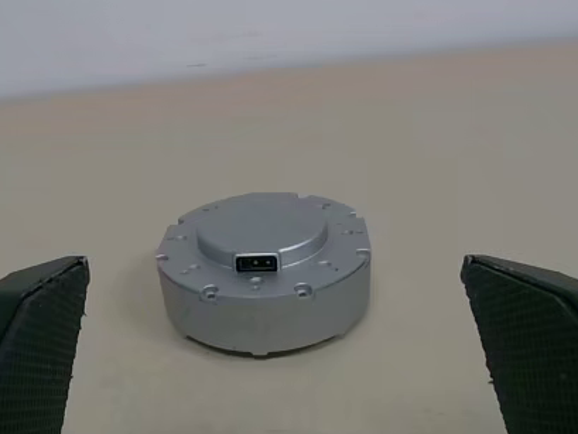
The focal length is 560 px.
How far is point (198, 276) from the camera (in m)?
0.21
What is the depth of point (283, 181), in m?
0.34
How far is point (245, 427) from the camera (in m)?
0.18
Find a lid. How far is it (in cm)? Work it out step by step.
Position in the image: (257, 232)
Endpoints: (158, 274), (370, 274)
Size in the image = 370 - 158 = 212 px
Physical size ≈ 8.2 cm
Distance from the camera = focal length · physical size / size in the image = 560 · 8.2 / 212 = 21.7 cm
